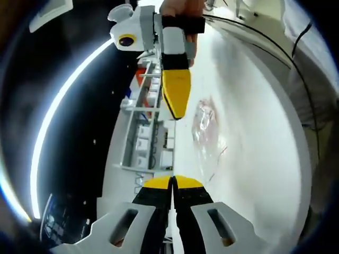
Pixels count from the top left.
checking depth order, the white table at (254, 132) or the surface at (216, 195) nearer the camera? the white table at (254, 132)
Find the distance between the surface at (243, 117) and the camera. 10.7 centimetres
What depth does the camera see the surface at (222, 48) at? 14.9 centimetres
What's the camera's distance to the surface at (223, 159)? 14.5 centimetres
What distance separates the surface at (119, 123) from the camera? 362.8 centimetres
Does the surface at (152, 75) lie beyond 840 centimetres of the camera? no
